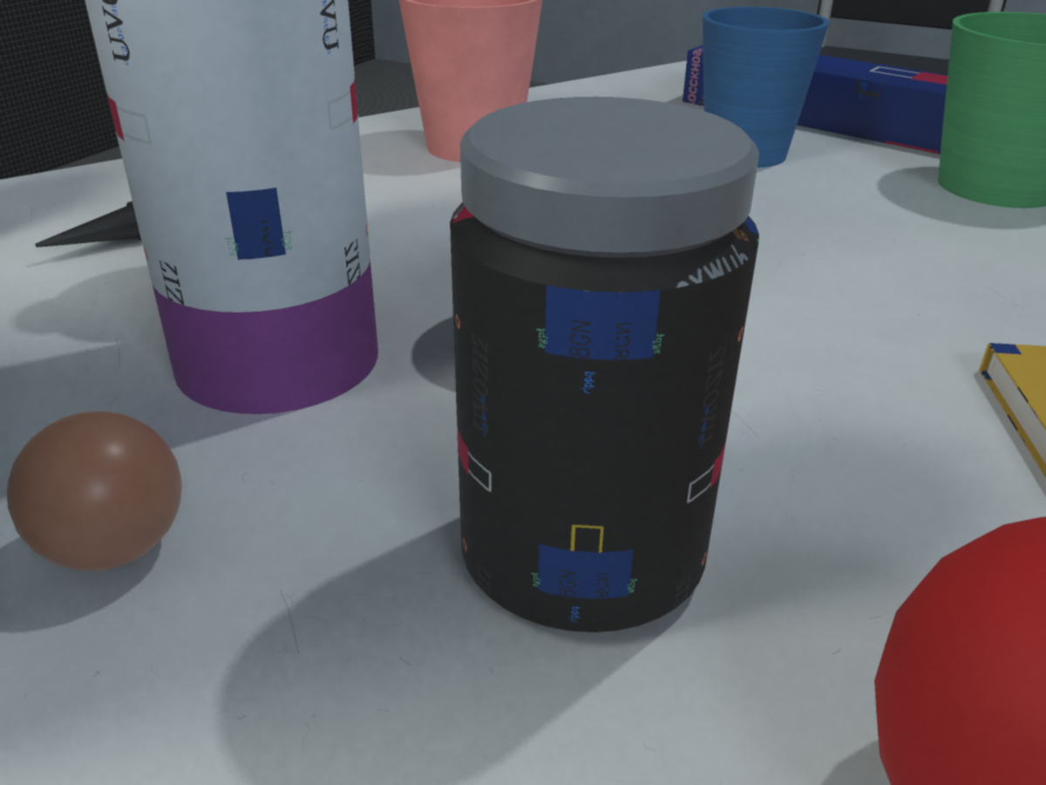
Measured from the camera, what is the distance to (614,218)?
168 mm

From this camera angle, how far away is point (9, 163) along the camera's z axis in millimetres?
2690

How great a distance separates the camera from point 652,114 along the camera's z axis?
20.4 centimetres

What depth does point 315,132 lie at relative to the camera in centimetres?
27.4

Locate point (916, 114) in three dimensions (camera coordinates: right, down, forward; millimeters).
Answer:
(243, -172, 558)

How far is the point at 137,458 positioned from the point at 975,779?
0.20 meters

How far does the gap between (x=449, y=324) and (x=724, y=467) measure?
0.13 metres

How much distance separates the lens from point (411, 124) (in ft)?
1.97

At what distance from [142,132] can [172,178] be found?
0.049 feet

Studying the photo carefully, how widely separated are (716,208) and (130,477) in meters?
0.16

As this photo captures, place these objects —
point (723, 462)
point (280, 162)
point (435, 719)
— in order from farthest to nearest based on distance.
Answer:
1. point (723, 462)
2. point (280, 162)
3. point (435, 719)

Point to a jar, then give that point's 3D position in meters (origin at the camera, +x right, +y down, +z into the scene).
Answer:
(597, 351), at (0.015, -0.008, 0.181)

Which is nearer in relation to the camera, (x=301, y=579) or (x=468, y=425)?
(x=468, y=425)

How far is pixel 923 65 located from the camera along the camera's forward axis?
2.15 m

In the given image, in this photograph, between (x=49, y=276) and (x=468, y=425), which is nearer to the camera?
(x=468, y=425)

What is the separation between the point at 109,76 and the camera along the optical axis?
264 mm

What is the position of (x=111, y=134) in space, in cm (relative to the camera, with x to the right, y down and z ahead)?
(-135.6, -84.8, 297.5)

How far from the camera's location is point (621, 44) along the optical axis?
353.1cm
